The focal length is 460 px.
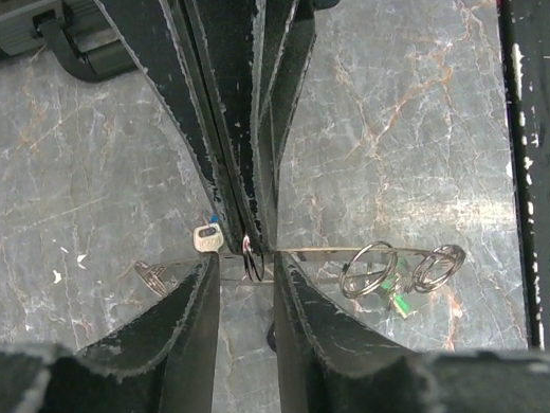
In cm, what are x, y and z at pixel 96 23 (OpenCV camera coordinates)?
(-15.6, -15.9, 38.8)

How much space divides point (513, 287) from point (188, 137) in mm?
283

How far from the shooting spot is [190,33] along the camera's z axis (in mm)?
101

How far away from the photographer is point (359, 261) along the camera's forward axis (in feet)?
1.101

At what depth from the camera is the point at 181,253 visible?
355 millimetres

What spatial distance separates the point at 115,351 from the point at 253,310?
26.9 centimetres

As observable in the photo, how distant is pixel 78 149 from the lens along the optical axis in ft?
1.276

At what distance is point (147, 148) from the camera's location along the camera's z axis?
0.380 m

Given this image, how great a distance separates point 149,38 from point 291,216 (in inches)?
10.08

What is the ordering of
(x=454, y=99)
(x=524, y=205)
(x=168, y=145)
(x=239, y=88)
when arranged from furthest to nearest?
1. (x=168, y=145)
2. (x=454, y=99)
3. (x=524, y=205)
4. (x=239, y=88)

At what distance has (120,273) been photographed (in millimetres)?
358

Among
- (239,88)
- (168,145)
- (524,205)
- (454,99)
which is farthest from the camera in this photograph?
(168,145)

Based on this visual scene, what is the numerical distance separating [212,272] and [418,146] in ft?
0.861

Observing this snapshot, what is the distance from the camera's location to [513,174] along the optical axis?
34.2cm

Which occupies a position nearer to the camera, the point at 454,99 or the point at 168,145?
the point at 454,99

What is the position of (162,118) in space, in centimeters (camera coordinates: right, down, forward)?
(-9.6, -7.5, 38.4)

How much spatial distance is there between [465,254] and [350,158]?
0.351ft

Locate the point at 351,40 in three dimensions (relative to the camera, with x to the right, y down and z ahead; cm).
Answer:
(6.2, -13.6, 37.7)

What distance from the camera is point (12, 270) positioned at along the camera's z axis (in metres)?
0.371

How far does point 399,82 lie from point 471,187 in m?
0.098

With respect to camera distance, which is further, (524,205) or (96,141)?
(96,141)

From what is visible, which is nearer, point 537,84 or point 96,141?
point 537,84

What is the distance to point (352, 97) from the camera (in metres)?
0.365
